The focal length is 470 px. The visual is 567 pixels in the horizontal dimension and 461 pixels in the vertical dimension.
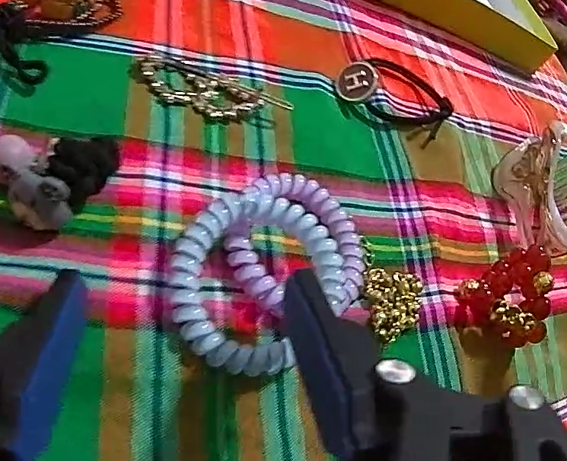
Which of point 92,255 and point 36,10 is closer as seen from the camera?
point 92,255

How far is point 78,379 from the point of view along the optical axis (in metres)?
0.11

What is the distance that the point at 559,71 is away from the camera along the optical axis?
0.37 meters

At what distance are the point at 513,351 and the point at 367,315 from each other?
0.264 ft

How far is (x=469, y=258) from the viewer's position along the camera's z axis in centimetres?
19.9

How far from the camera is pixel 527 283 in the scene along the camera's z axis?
0.575ft

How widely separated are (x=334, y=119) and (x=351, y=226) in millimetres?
57

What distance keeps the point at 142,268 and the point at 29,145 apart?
0.06 meters

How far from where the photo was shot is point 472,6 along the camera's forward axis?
0.28 metres

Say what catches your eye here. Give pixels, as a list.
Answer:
- blue spiral hair tie [228, 298]
- purple spiral hair tie [289, 222]

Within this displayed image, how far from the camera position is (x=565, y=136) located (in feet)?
0.75

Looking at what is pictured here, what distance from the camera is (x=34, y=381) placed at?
0.07 meters

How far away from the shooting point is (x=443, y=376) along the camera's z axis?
0.16 metres

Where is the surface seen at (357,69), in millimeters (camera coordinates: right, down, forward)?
(37, -73, 209)

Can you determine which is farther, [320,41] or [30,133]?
[320,41]

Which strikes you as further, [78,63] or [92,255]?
[78,63]

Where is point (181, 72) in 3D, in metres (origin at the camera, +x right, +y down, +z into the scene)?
(-0.039, -0.062, 0.174)

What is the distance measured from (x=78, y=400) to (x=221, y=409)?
0.128 ft
